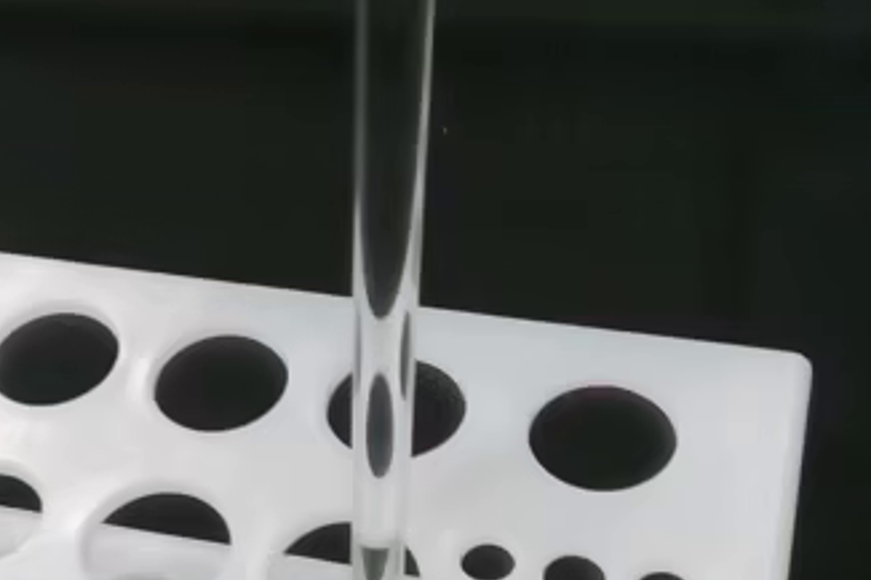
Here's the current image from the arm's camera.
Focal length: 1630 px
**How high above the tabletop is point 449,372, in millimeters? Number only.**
87

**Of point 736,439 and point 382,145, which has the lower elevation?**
point 736,439

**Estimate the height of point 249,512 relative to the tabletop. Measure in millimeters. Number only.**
88

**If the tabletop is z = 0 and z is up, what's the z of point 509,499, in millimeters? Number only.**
88

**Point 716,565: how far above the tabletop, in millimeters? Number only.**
87

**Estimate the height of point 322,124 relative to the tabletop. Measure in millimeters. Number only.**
0

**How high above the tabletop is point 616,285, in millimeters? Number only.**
0

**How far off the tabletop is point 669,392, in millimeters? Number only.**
88

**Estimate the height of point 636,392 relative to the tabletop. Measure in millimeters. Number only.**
87

